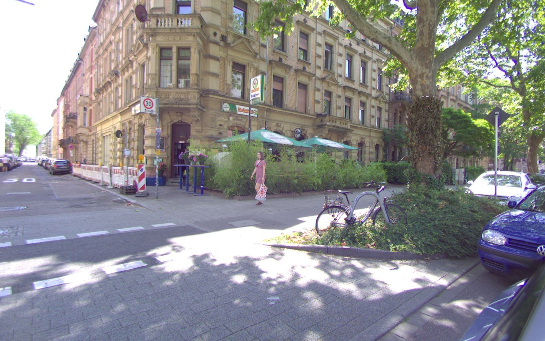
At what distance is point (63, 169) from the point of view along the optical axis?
28170 millimetres

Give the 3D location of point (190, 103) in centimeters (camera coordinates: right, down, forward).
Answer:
(-413, -320, 1480)

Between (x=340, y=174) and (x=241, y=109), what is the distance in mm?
7131

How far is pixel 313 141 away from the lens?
16069mm

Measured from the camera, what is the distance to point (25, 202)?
9.60 meters

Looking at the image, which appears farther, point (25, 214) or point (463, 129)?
point (463, 129)

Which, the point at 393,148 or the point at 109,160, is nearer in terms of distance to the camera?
the point at 109,160

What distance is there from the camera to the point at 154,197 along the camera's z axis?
10.9m

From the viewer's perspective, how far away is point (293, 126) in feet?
68.0

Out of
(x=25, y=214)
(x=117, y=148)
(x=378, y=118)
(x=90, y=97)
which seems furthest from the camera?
(x=90, y=97)

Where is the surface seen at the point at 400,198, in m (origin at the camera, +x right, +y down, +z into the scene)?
(3.05, 0.70, 6.54)

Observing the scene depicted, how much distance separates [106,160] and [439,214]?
2922 centimetres

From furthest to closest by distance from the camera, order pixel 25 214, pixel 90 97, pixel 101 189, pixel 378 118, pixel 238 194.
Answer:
1. pixel 90 97
2. pixel 378 118
3. pixel 101 189
4. pixel 238 194
5. pixel 25 214

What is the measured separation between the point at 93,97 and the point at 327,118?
2742 cm

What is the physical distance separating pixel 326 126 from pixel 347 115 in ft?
19.3

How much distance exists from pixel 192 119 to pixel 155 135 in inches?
90.9

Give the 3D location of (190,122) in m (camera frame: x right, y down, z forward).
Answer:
(-4.51, -2.47, 16.20)

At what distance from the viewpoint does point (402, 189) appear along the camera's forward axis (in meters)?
7.02

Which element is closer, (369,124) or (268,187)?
(268,187)

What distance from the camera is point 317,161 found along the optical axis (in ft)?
44.7

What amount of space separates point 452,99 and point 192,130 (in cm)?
4176

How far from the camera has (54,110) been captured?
7811cm

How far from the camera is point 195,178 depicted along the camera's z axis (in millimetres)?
12916
